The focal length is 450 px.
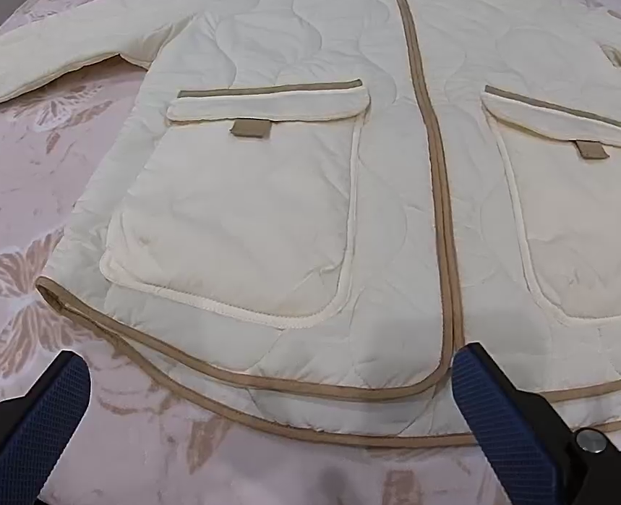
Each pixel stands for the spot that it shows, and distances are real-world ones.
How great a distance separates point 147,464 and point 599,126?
1.350 feet

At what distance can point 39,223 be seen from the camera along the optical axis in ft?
0.97

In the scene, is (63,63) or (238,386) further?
(63,63)

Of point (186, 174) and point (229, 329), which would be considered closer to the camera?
point (229, 329)

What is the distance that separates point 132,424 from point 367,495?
0.13 meters

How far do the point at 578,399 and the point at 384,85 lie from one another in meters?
0.28

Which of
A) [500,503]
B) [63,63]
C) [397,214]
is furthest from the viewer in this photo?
[63,63]

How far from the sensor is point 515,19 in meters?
0.41

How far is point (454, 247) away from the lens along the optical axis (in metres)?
0.26

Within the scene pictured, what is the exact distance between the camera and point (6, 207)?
0.31 m

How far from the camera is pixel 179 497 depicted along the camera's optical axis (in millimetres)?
206

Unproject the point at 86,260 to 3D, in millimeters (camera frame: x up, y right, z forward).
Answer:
(-7, -138, 251)

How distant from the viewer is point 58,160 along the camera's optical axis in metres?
0.34

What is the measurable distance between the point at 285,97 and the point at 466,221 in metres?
0.17

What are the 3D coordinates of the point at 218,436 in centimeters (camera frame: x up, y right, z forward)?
(-10.0, -4.7, 22.1)

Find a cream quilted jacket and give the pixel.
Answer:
(383, 155)

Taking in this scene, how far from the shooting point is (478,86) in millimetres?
346

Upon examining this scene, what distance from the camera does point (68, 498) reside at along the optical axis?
0.20 metres
